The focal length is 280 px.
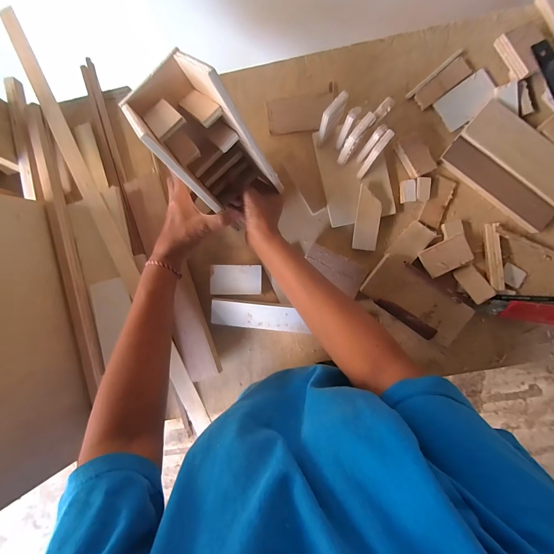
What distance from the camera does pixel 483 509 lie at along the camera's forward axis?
6.45 inches

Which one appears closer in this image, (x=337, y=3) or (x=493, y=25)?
(x=493, y=25)

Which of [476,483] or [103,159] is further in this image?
[103,159]

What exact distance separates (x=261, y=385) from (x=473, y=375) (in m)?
1.27

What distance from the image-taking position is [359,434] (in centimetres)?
21.2

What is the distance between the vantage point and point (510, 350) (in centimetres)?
42.1

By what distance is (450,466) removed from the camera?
188 mm

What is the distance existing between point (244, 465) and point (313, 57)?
55.0 centimetres

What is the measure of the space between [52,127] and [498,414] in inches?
69.07

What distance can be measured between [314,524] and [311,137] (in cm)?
45.5

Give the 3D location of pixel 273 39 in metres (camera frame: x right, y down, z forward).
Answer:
(-0.010, -0.746, 0.883)

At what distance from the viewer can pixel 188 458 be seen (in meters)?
0.25

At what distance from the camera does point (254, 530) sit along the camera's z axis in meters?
0.18

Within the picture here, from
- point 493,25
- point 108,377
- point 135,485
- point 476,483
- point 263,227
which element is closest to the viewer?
point 476,483

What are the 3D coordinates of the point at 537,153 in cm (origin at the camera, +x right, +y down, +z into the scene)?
(37.1, -17.6, 40.0)

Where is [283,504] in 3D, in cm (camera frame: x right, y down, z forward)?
(0.4, 15.6, 19.3)

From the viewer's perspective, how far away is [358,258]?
0.43m

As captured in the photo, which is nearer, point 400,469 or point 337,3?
point 400,469

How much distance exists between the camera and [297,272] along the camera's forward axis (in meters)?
0.34

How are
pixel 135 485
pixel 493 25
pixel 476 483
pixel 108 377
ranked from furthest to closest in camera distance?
pixel 493 25 → pixel 108 377 → pixel 135 485 → pixel 476 483

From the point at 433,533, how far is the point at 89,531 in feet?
0.74

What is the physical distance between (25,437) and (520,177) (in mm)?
758

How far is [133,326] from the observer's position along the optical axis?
0.31 m
